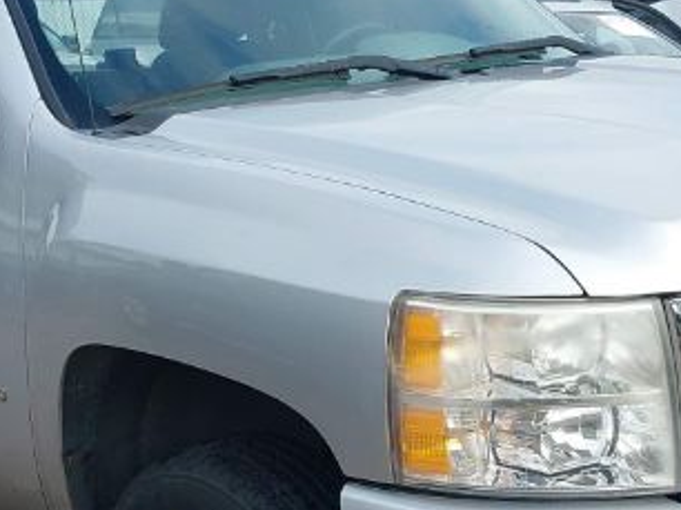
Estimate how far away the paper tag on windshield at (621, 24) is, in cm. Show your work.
Edges: (598, 15), (647, 34)
Physical size ≈ 22.4 cm
Apparent size = √((647 − 598)² + (34 − 15)²) = 53 px
Focal length ≈ 1580 px
Depth = focal length × physical size / apparent size = 1580 × 22.4 / 53 = 667.8 cm
